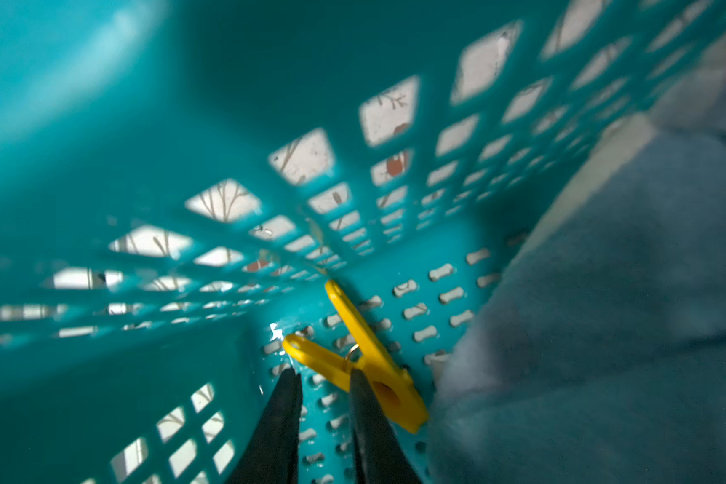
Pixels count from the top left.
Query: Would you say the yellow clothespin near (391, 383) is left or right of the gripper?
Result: right
